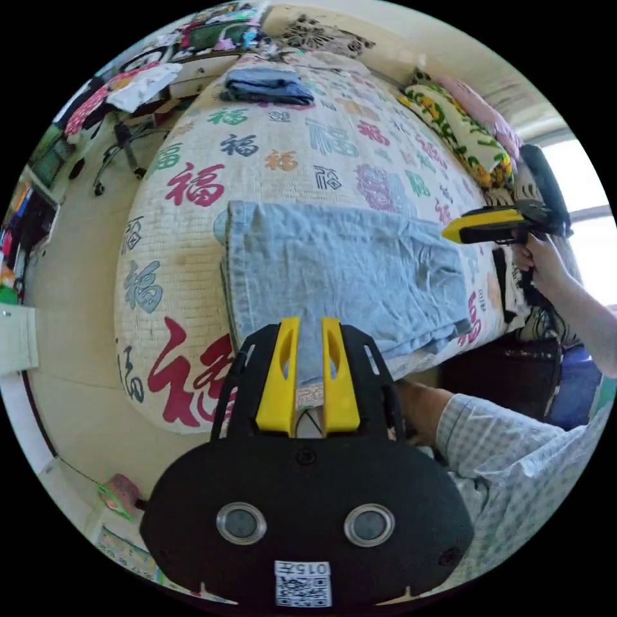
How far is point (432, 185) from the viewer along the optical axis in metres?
0.416

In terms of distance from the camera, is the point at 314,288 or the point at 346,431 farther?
the point at 314,288

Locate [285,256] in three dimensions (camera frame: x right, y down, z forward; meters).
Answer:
(-0.031, -0.071, 0.208)

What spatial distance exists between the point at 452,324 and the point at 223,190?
49.7 cm

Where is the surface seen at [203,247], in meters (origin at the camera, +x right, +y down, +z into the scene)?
(-0.156, -0.097, 0.221)

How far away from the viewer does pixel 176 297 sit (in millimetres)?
202

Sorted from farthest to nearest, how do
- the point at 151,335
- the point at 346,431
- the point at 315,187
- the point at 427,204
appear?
the point at 427,204, the point at 315,187, the point at 151,335, the point at 346,431

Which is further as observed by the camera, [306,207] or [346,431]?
[306,207]

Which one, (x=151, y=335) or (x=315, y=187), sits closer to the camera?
(x=151, y=335)

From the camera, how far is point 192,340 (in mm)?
205

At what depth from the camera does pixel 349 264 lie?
23.8cm

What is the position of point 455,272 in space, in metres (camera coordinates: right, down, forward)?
(0.315, -0.091, 0.310)

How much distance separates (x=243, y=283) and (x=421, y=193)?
1.748ft

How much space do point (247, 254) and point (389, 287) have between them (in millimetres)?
209

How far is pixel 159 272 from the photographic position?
0.194 m

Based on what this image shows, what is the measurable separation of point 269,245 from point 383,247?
17.9 centimetres

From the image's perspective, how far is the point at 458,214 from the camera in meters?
0.453

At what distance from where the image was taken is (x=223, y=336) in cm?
22.0

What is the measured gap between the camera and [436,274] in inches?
11.74

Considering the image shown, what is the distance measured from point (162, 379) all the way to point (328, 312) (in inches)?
9.63

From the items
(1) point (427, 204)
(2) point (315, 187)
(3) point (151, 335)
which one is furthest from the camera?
(1) point (427, 204)

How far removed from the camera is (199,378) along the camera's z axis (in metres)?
0.202

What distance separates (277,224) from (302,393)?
0.783 ft
